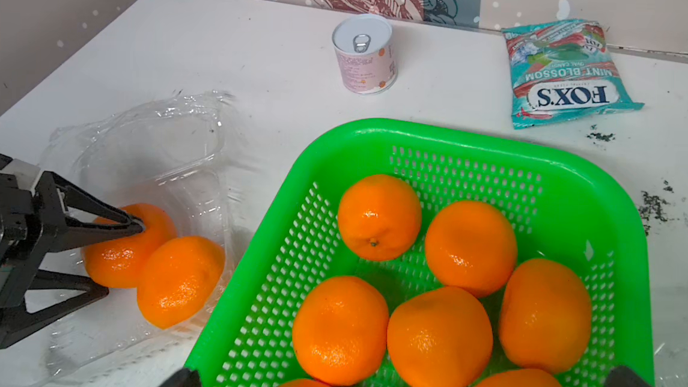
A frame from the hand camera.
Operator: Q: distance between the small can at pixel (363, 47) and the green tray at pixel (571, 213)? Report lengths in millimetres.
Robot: Roughly 291mm in a straight line.
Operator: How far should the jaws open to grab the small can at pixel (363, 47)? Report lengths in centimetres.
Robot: It measures about 6.6cm.
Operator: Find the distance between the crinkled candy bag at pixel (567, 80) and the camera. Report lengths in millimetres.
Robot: About 459mm from the camera.
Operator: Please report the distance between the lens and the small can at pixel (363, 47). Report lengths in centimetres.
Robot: Somewhere near 48.1cm.
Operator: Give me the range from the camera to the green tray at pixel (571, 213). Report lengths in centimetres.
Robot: Maybe 32.4cm.
